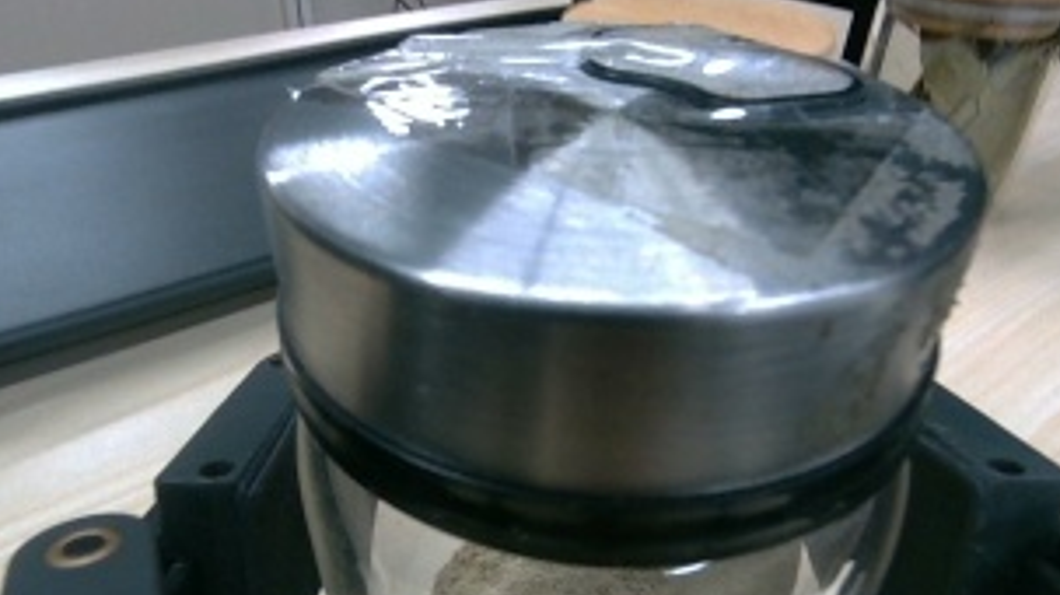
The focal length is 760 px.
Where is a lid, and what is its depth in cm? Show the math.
Pixel: (624, 229)
Edges: (278, 259), (963, 259)
Size in the image = 963 - 278 = 685 px
True size ~ 4.4 cm
Depth = focal length * true size / size in the image = 760 * 4.4 / 685 = 4.9 cm
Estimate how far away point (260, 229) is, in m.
0.266
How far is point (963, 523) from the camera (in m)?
0.069
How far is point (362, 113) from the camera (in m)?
0.062
